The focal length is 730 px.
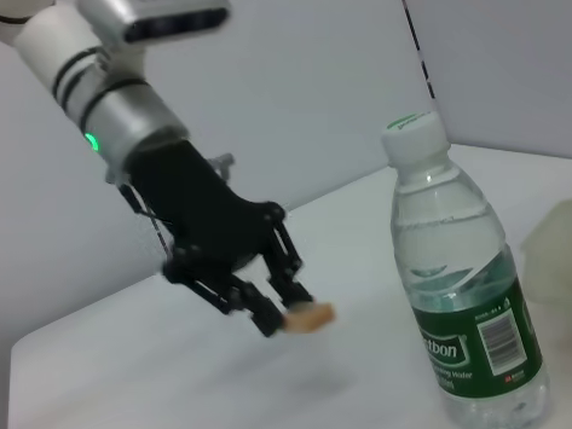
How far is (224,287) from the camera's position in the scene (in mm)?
445

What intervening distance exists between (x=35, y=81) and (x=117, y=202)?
16.8 cm

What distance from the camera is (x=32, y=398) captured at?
68.7 cm

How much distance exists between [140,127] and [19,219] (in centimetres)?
47.8

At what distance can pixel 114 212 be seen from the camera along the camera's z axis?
2.951ft

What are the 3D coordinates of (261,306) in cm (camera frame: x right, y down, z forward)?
(-1.5, 5.6, 44.7)

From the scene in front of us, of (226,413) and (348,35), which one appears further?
(348,35)

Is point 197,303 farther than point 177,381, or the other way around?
point 197,303

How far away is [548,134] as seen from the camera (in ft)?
2.540

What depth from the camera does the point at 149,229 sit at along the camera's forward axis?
3.007ft

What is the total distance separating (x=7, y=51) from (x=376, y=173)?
1.556 feet

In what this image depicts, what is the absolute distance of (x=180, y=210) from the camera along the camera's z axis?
1.453ft

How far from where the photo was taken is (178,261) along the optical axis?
0.439 metres

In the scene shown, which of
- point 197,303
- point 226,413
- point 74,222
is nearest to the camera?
point 226,413

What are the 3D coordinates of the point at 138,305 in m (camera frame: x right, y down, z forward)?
(-0.164, 0.101, 0.823)

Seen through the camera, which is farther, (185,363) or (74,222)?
(74,222)

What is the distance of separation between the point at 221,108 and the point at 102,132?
462 millimetres

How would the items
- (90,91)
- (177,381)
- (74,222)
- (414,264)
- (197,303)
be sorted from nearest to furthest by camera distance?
1. (414,264)
2. (90,91)
3. (177,381)
4. (197,303)
5. (74,222)

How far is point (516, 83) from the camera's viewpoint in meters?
0.790

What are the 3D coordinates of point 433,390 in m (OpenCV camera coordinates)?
(0.094, 0.112, 0.467)

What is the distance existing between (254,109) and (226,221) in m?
0.493

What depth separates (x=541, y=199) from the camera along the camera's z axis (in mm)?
690
